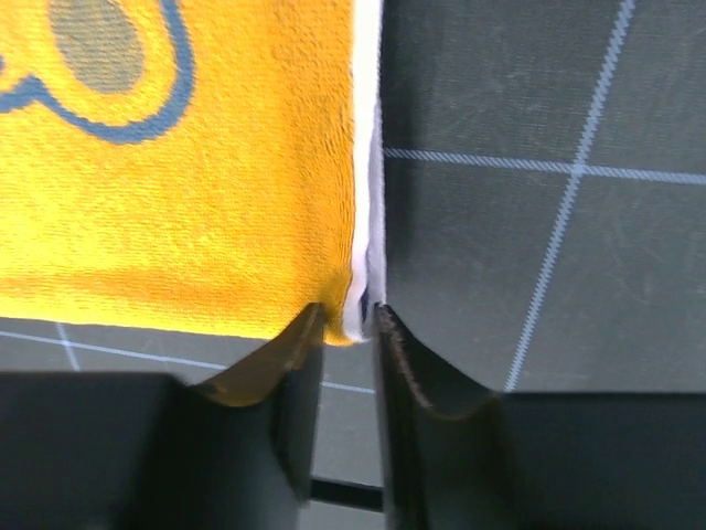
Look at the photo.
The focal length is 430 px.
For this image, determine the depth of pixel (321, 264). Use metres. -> 0.147 m
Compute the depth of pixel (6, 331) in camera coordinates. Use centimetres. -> 21.8 cm
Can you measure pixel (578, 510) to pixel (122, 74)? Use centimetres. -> 15.3 cm
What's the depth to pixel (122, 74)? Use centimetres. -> 13.1 cm
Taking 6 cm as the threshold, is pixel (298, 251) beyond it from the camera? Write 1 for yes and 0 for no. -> 1
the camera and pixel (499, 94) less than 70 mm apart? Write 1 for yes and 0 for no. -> 0
